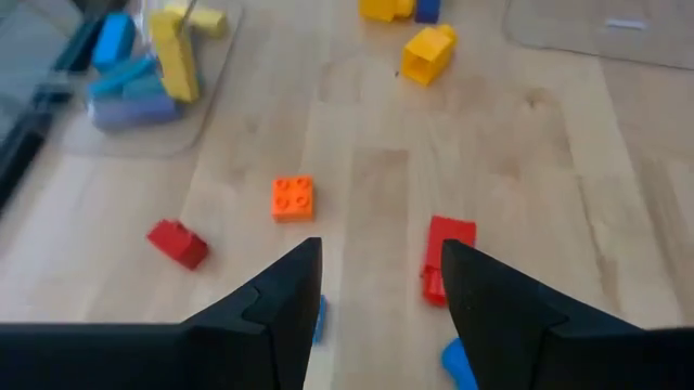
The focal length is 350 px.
Question: If a robot misplaced the orange block seen at x=293, y=189 onto the small blue block seen at x=116, y=36's location, which direction in the image fixes it, left or right?
Answer: right

Question: Which side of the frame should the arm head for if it wants to avoid the red block seen at x=177, y=242: left or right?
Answer: right

Question: Which direction, left or right, is a sideways-moving arm going if it passes over the red block seen at x=177, y=242 before the orange block seen at x=293, y=189?
Answer: right

Question: Drag the small blue block seen at x=116, y=36 horizontally toward the nearest side edge of the frame. Which of its sides is at the back, right or left?
Answer: right

